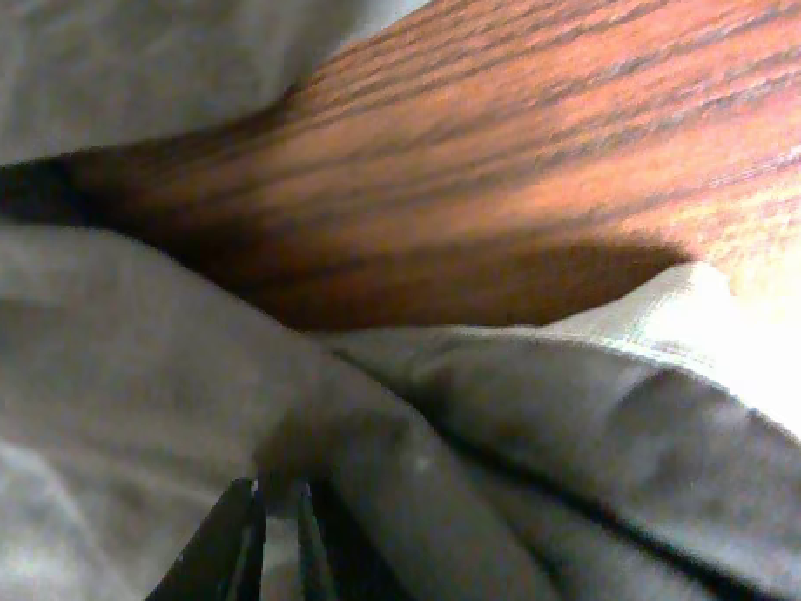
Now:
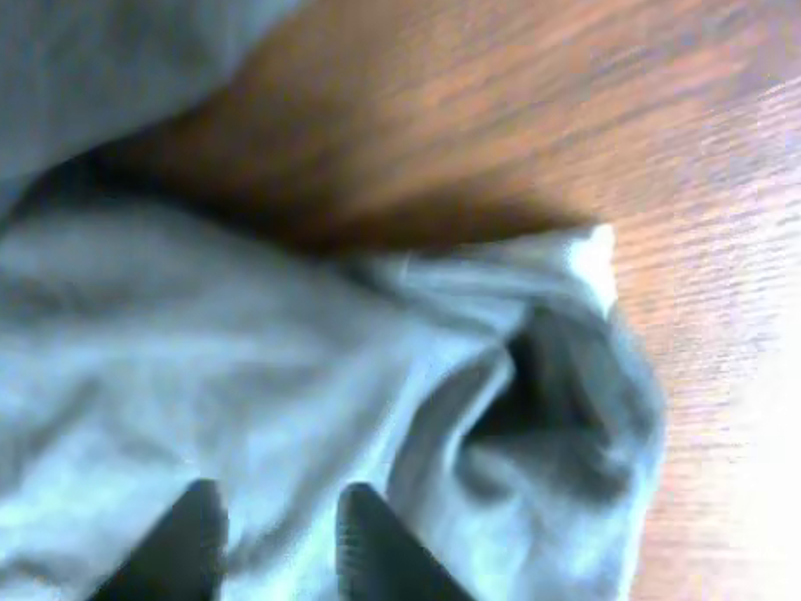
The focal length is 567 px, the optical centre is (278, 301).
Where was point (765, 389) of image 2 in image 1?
out of view
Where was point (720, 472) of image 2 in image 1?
out of view
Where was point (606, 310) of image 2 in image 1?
out of view
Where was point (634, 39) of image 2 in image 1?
out of view
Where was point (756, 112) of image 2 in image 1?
out of view
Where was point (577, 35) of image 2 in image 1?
out of view
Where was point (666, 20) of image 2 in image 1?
out of view
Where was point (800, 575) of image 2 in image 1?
out of view
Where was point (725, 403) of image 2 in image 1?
out of view
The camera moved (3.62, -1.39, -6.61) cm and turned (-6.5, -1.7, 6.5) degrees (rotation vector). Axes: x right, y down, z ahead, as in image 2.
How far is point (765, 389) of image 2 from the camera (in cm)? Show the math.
Match in image 1: out of view, so can't triangulate
Estimated depth ~ 11.6 cm
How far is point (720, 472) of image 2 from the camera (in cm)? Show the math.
Match in image 1: out of view, so can't triangulate
Estimated depth ~ 12.6 cm
